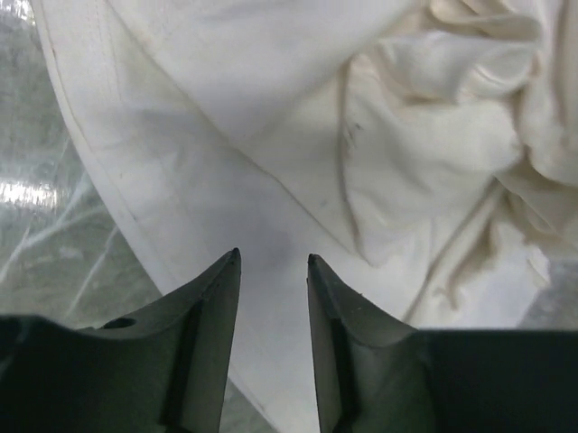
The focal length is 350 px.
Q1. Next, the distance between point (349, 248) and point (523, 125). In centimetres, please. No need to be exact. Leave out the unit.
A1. 10

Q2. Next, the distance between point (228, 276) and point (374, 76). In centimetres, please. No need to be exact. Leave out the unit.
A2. 10

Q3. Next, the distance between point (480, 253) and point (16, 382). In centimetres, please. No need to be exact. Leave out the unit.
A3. 27

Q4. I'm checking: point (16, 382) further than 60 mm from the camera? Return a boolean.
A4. false

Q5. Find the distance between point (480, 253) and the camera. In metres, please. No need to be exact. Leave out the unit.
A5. 0.25

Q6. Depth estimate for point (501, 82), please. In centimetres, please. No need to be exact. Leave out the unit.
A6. 13

